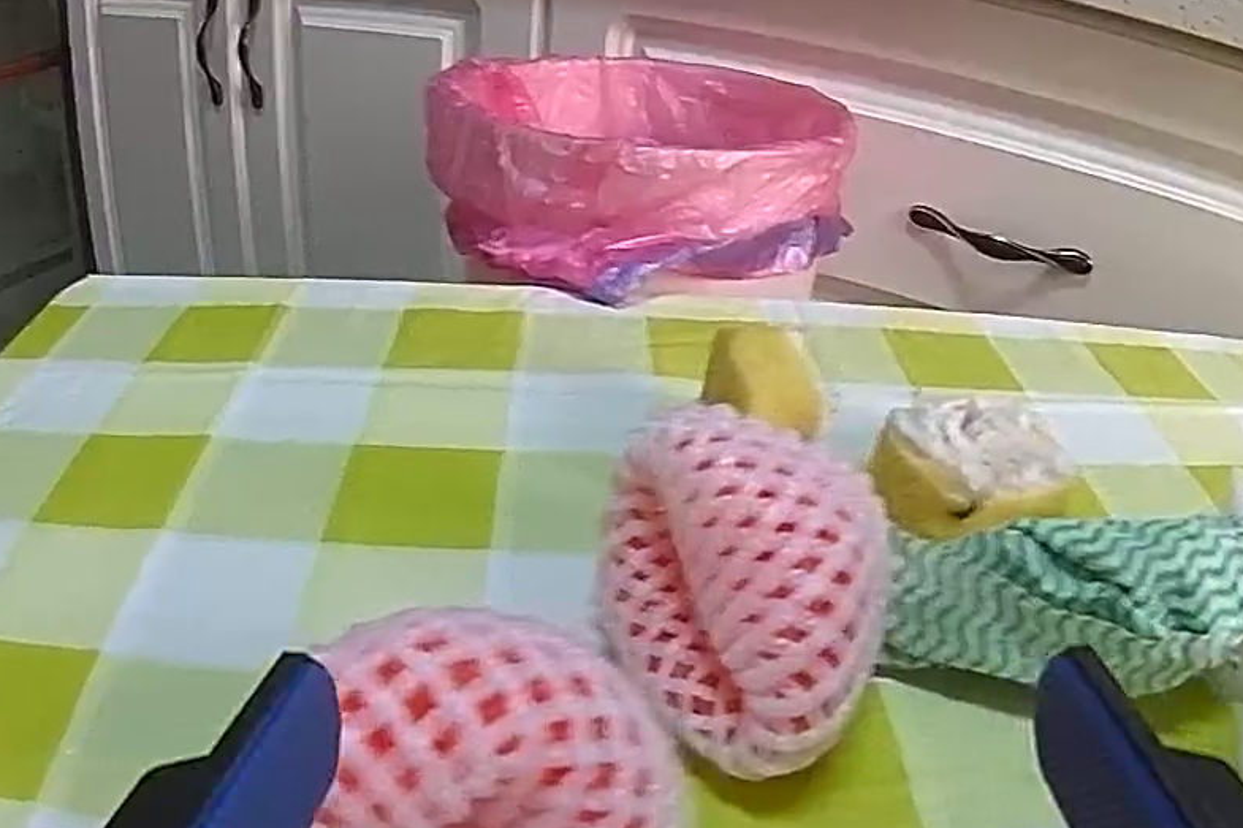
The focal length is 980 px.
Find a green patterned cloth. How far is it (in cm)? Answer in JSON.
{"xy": [1164, 603], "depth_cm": 23.3}
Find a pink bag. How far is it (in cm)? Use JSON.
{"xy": [583, 174], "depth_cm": 46.2}
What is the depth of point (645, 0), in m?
0.672
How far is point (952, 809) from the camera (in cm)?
23.0
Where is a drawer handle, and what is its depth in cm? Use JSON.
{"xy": [927, 217], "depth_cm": 64.2}
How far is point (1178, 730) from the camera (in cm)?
25.2
